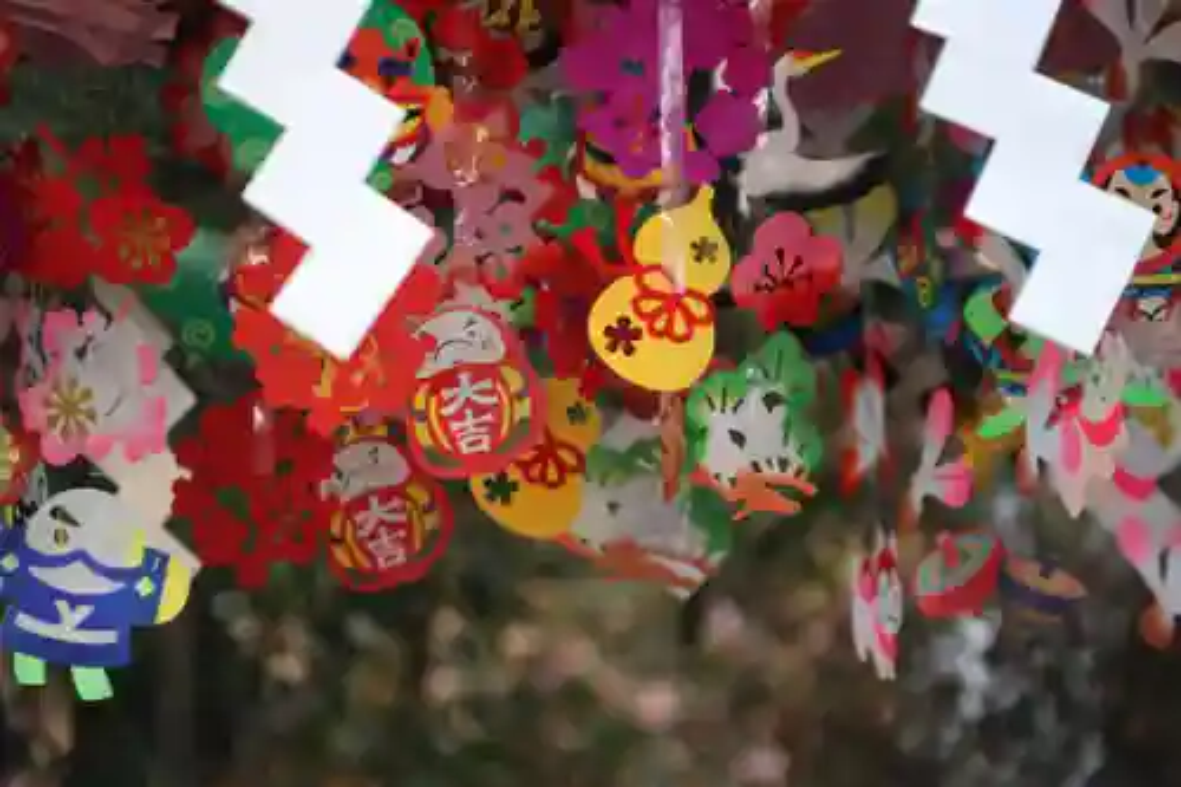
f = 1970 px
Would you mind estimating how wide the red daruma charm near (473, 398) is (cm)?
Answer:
~5.5 cm
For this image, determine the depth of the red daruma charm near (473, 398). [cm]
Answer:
~84.7 cm
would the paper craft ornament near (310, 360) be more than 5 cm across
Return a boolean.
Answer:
true
